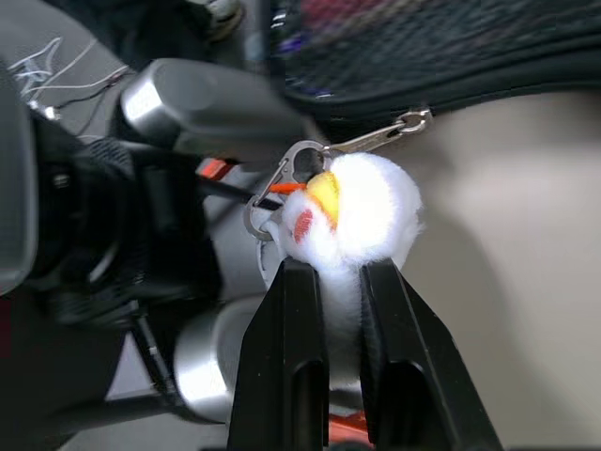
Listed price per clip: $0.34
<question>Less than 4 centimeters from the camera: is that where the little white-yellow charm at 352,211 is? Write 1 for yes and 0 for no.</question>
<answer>0</answer>
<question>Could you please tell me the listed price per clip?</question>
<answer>The listed price is $0.34 per clip.</answer>
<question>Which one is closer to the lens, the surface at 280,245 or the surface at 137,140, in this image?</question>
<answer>the surface at 280,245</answer>
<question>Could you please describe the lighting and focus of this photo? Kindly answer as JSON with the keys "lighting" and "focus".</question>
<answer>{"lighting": "fairly even indoor light, with soft shadows on the pale surface", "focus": "somewhat soft, with the background blurry"}</answer>
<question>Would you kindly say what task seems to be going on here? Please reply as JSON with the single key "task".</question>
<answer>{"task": "gripping a fluffy plush charm that is clipped to a zipper pull"}</answer>
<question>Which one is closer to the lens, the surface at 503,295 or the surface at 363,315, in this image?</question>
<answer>the surface at 363,315</answer>
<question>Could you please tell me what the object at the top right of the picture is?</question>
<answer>A dark mesh pouch or bag</answer>
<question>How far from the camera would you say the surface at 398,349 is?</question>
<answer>6.2 centimeters</answer>
